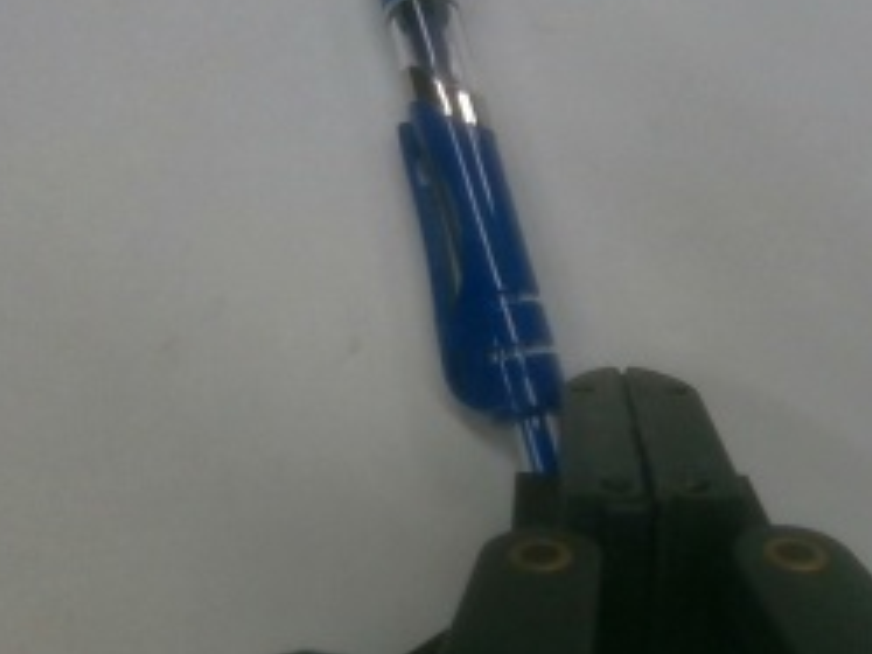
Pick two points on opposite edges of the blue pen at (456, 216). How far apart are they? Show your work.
True size ≈ 1.4 cm
Opposite edges: (422, 226), (513, 201)
Size in pixels = √((513 - 422)² + (226 - 201)²) = 94 px
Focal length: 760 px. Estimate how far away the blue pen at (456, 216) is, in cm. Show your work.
Distance = focal length × true size / size in pixels = 760 × 1.4 / 94 = 11.3 cm
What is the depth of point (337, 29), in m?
0.125
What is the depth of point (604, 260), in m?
0.119
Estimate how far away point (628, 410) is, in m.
0.088
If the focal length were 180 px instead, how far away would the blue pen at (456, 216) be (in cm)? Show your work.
Distance = focal length × true size / size in pixels = 180 × 1.4 / 94 = 2.7 cm
